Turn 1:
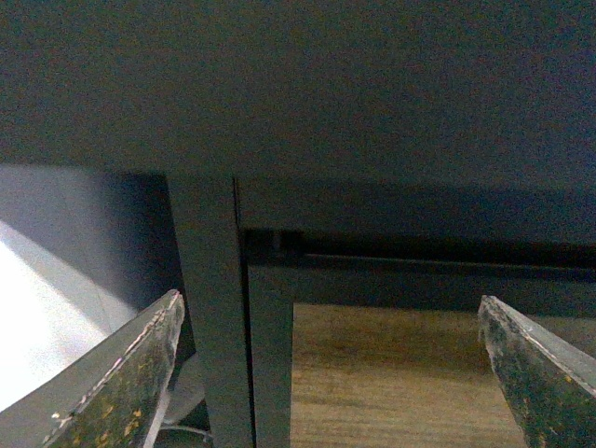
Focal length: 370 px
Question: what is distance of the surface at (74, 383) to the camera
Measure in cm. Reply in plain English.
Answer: The surface at (74, 383) has a depth from the camera of 6.6 centimeters.

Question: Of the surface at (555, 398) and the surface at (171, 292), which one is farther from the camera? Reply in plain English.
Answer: Of the surface at (171, 292) and the surface at (555, 398), the one sitting further away is the surface at (171, 292).

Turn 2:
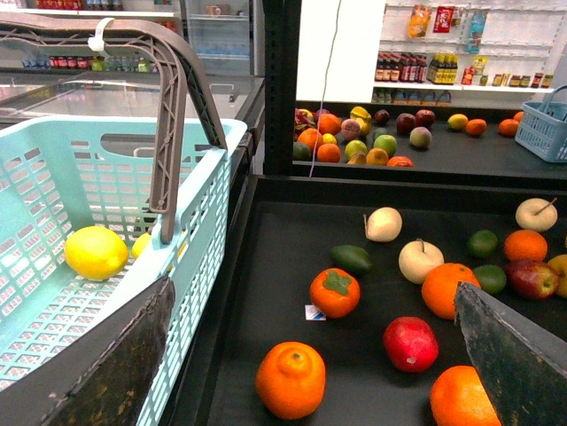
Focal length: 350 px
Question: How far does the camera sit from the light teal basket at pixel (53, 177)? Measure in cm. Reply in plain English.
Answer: Looking through the camera, the light teal basket at pixel (53, 177) is about 46.7 centimeters away.

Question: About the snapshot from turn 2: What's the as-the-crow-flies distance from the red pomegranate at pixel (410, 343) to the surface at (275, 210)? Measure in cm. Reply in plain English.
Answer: Measured in 3D, the distance from the red pomegranate at pixel (410, 343) to the surface at (275, 210) is 51.4 centimeters.

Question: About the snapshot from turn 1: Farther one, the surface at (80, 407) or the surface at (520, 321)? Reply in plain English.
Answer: When the surface at (80, 407) and the surface at (520, 321) are compared by camera distance, the farther is the surface at (520, 321).

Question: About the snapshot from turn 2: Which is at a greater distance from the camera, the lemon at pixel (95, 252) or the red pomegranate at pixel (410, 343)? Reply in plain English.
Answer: Seen from the camera, of the lemon at pixel (95, 252) and the red pomegranate at pixel (410, 343) the further one is the red pomegranate.

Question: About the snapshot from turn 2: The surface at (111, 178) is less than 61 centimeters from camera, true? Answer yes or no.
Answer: yes

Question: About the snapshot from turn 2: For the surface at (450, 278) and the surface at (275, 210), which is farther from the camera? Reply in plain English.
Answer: Comparing the surface at (275, 210) and the surface at (450, 278), the more distant object is the surface at (275, 210).

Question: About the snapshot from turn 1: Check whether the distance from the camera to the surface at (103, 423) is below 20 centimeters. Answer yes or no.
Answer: yes

